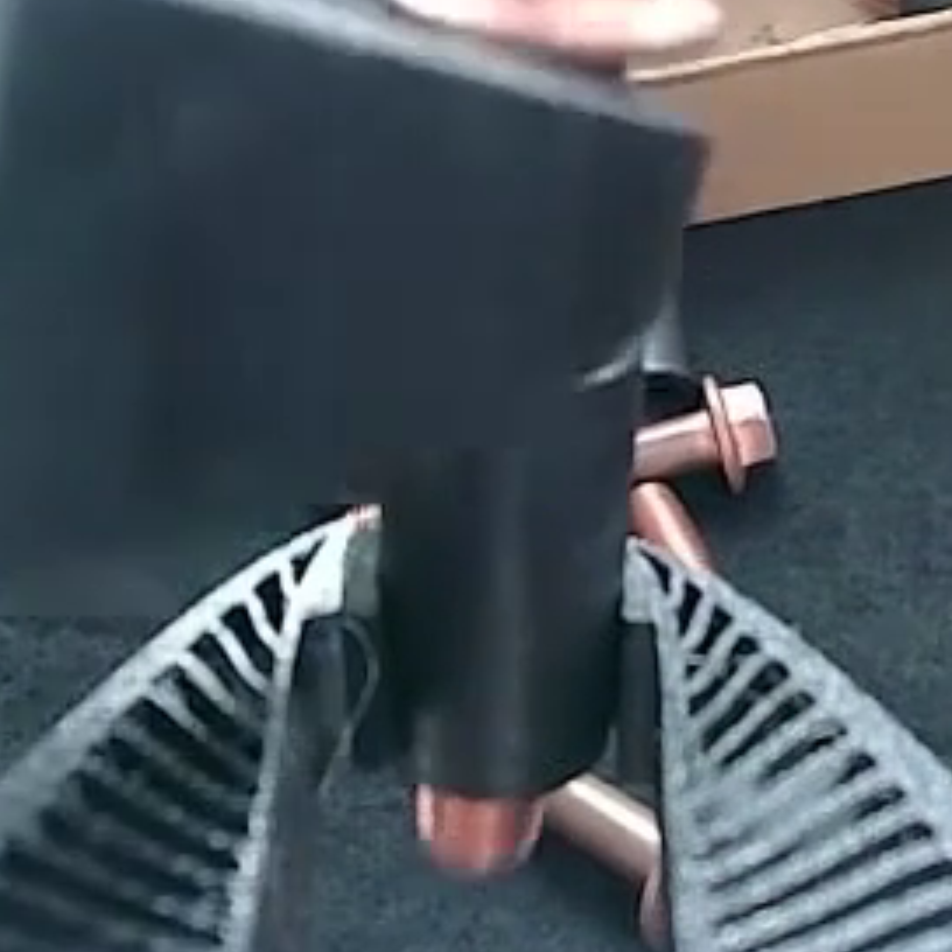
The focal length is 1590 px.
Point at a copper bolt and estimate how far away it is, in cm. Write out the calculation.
Pixel: (722, 439)
Edges: (703, 467), (711, 380)
Span in pixels = sqrt((711 - 703)^2 + (467 - 380)^2) = 87 px
True span ≈ 1.5 cm
Depth = focal length * true span / span in pixels = 1590 * 1.5 / 87 = 27.4 cm
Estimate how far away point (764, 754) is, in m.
0.10
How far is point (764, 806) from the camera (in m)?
0.10
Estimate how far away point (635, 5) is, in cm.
9.6
